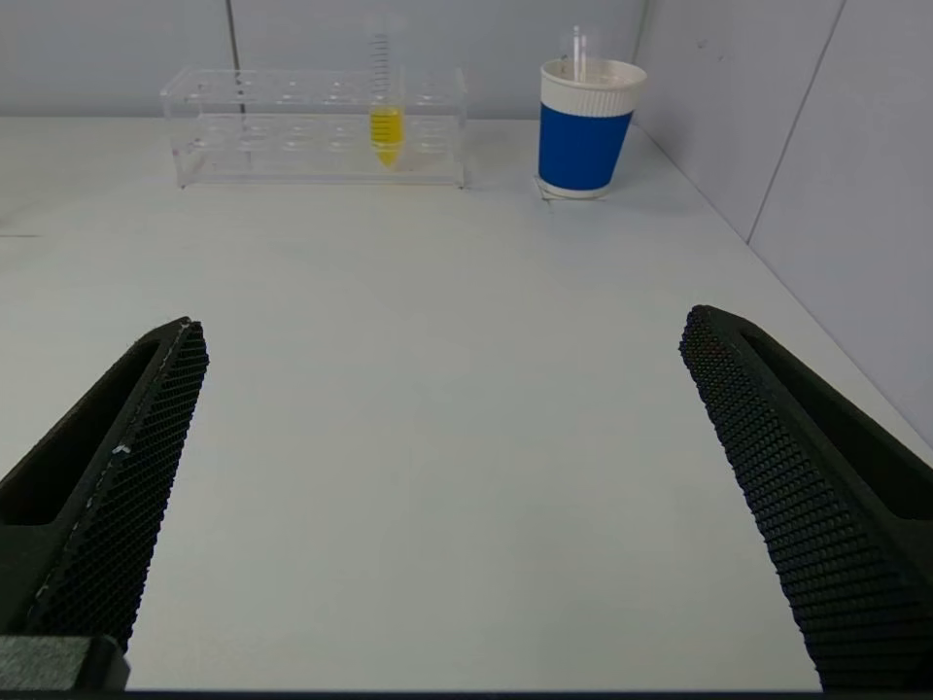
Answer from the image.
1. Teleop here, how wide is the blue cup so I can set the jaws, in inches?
Somewhere near 2.5 inches.
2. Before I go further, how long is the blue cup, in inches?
I'd put the blue cup at 4.1 inches.
